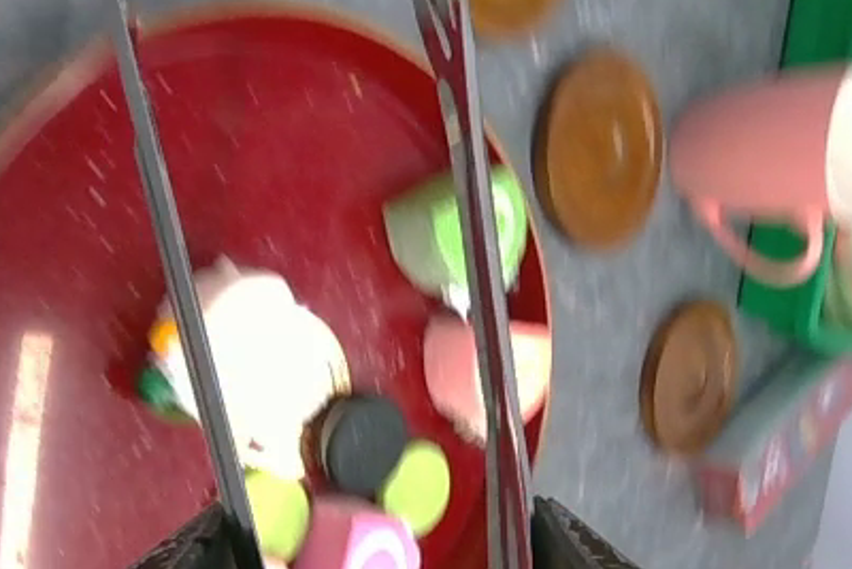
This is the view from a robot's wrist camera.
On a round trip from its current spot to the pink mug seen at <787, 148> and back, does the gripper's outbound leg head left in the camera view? no
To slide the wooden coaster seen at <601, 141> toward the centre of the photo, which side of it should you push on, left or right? right
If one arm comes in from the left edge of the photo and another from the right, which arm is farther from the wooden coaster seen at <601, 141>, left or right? left
